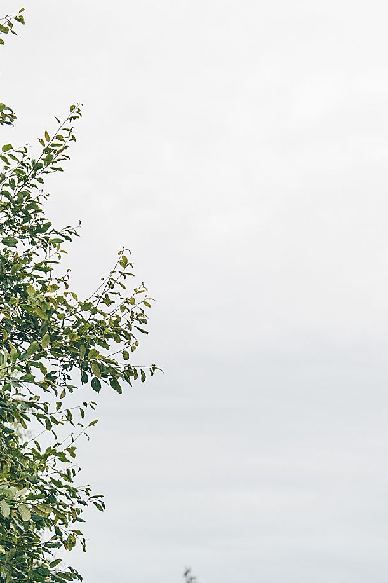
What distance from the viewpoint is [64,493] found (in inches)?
470

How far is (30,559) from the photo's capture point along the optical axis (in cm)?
1126

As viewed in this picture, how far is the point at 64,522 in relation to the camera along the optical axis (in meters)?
11.7

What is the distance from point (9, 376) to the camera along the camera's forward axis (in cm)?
1045

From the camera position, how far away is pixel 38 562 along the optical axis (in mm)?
11342

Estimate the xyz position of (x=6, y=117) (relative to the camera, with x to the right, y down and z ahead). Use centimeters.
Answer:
(-225, -206, 1290)

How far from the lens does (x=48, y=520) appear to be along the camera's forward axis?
444 inches

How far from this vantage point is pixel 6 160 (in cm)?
1262

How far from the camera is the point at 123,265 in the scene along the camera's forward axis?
12.6 m

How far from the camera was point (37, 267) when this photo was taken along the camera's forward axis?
12.3 meters

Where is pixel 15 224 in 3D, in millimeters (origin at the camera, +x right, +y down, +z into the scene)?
(-2130, -782, 12663)
